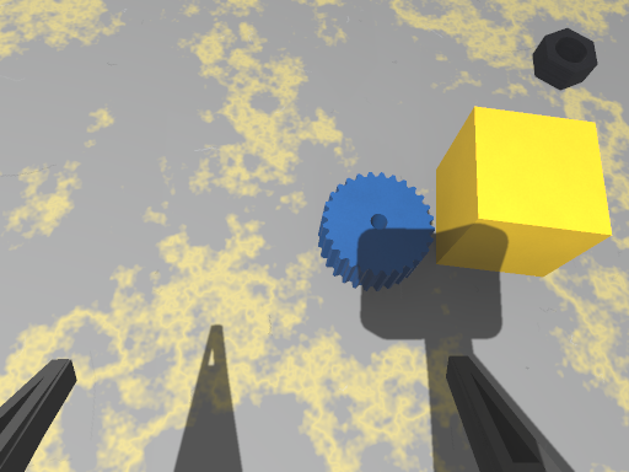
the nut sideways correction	right: 0.147 m
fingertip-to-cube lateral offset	right: 0.085 m
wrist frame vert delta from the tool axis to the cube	up: 0.006 m
